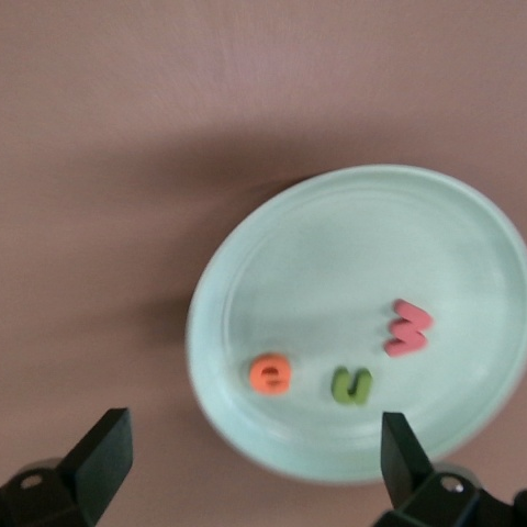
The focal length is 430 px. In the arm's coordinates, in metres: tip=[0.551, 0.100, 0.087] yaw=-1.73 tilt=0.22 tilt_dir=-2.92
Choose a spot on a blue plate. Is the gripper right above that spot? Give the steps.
Blue plate: at (303, 284)
Where the gripper would land: (255, 318)
Offset right in the image ≈ 0.029 m
Offset up in the image ≈ 0.019 m
Image right, in the arm's axes = (cos(yaw), sin(yaw)) = (cos(-1.73), sin(-1.73)) = (-0.159, -0.987)
Image up, in the arm's axes = (-sin(yaw), cos(yaw)) = (0.987, -0.159)
Move = offset right × image right + offset up × image up = 0.029 × (-0.159, -0.987) + 0.019 × (0.987, -0.159) = (0.014, -0.032) m
New position = tip + move = (0.551, 0.100) + (0.014, -0.032) = (0.565, 0.068) m
Length of the move = √(0.014² + (-0.032)²) = 0.035 m
Lined up (within 0.02 m)? 0.035 ≥ 0.02, so no
